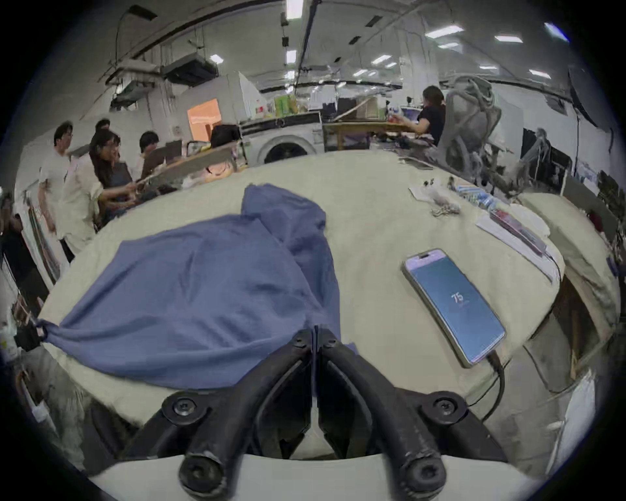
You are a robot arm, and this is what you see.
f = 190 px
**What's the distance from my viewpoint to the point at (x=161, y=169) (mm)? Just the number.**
909

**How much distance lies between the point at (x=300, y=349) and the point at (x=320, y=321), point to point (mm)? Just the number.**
84

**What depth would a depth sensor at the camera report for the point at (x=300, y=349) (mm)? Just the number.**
85

